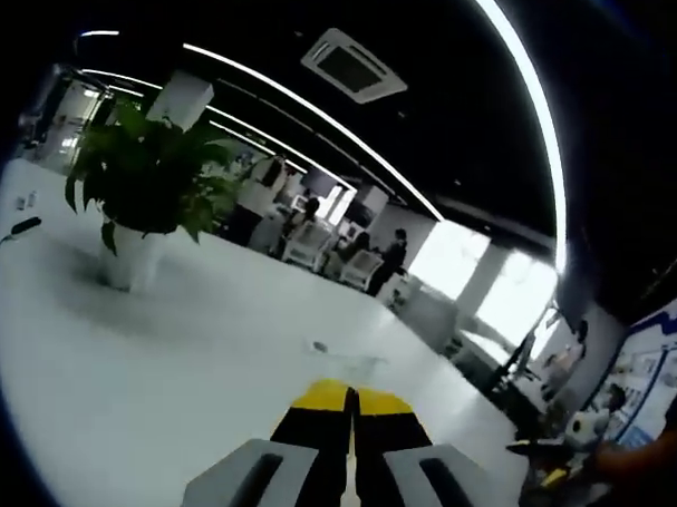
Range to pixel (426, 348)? Along the camera's viewing axis, pixel (426, 348) is 94.2 centimetres out.
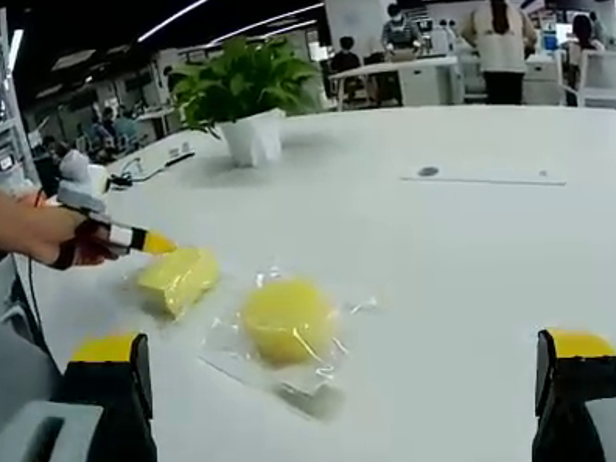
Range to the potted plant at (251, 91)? Along the camera's viewing axis, the potted plant at (251, 91) is 71.5 centimetres out.
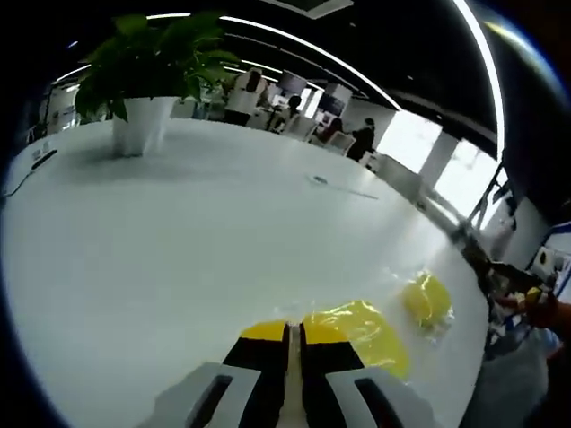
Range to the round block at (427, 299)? Along the camera's viewing axis, the round block at (427, 299) is 17.8 centimetres out.
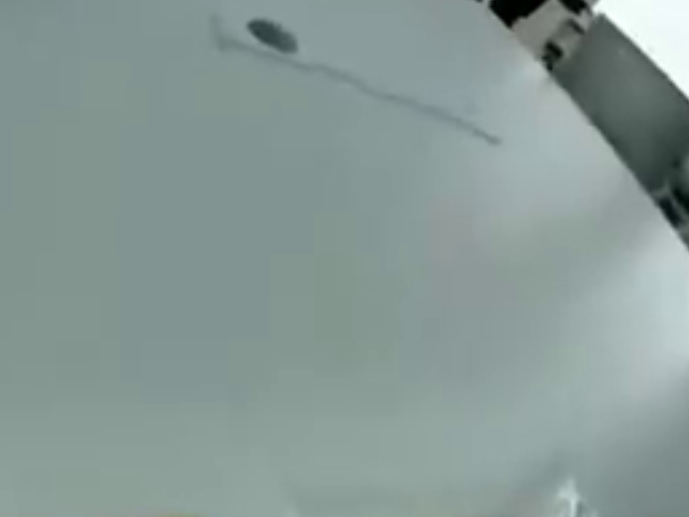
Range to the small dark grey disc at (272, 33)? Along the camera's viewing axis, the small dark grey disc at (272, 33) is 38.0 centimetres out.
